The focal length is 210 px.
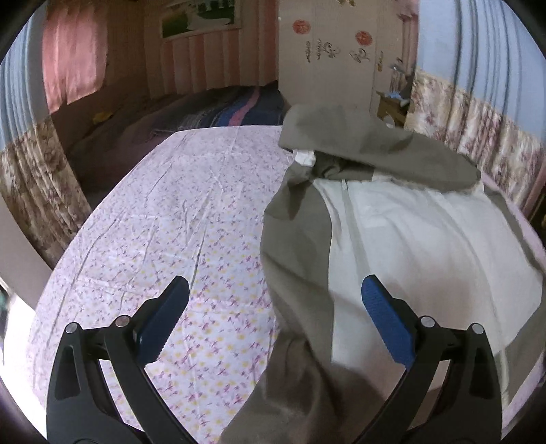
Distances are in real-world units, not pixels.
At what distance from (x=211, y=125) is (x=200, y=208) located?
45.08 inches

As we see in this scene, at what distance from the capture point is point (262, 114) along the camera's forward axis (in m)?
1.288

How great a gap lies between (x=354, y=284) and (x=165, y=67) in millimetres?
3641

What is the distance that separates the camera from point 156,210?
0.265 m

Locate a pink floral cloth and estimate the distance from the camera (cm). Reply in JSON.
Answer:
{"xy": [164, 219], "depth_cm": 25.1}

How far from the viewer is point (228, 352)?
0.448 feet

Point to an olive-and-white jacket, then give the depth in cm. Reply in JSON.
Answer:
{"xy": [392, 232], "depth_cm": 19.2}

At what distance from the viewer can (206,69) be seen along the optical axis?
2.411 m

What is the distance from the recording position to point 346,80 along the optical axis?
2.018 m

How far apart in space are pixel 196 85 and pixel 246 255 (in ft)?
10.959

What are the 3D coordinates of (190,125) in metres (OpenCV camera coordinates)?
(-0.540, -0.606, 1.200)

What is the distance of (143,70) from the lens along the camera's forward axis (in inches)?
87.91

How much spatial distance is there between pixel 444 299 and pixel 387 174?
21.5 centimetres

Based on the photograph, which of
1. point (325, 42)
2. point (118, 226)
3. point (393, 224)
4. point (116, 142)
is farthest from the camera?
point (325, 42)

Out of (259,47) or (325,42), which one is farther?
(259,47)

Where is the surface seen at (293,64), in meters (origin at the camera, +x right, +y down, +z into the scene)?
(0.236, -1.781, 1.956)

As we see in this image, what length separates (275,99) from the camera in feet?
5.700

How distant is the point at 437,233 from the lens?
181 mm
